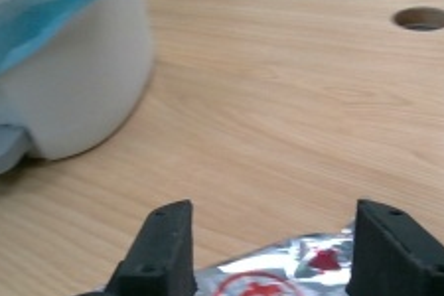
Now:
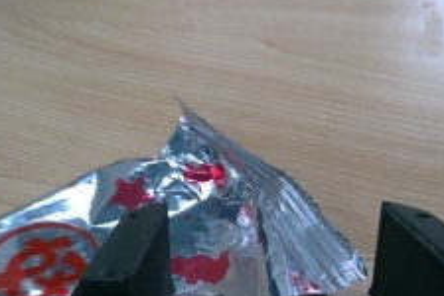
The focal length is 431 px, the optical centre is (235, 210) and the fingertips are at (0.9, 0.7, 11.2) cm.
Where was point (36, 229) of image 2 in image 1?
[254, 276]
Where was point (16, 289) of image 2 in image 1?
out of view
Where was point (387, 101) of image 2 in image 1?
out of view
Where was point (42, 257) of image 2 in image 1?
out of view
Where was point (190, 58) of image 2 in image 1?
[353, 158]
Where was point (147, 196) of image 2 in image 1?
[336, 265]
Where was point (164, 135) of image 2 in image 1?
[338, 217]
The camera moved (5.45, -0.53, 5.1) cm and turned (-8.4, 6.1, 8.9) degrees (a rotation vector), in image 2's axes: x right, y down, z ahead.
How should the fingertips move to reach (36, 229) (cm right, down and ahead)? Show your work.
Same point in image 1: (254, 276)
Lens distortion: small
Corrected for the turn = (254, 276) rotated by (8.4, -6.1, -8.9) degrees = (213, 212)
Parallax in x = 213 - 36 = 177 px
Pixels from centre = 213 - 235 = -22 px
Depth = (focal length * move right - pixels from centre * move ahead) / parallax = (431 * 5.45 - (-22) * 5.1) / 177 = (2348.95 - (-112.2)) / 177 = 2461.15 / 177 = 13.9 cm
Right of the camera = (x - centre x) * depth / focal length = (36 - 235) * 13.9 / 431 = -6.4 cm
Down from the camera = (y - centre y) * depth / focal length = (229 - 210) * 13.9 / 431 = 0.6 cm
From the fingertips = (right, down, depth) - fingertips = (-6.4, 0.6, 13.9) - (0.9, 0.7, 11.2) = (-7.3, -0.1, 2.7) cm
Between the fingers? no
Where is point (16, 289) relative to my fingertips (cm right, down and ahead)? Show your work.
Same point in image 1: out of view, so can't triangulate
Depth ~ 12.4 cm
Right of the camera = (x - centre x) * depth / focal length = (16 - 235) * 12.4 / 431 = -6.3 cm
Down from the camera = (y - centre y) * depth / focal length = (289 - 210) * 12.4 / 431 = 2.3 cm
From the fingertips = (right, down, depth) - fingertips = (-6.3, 2.3, 12.4) - (0.9, 0.7, 11.2) = (-7.2, 1.6, 1.2) cm
Between the fingers? no
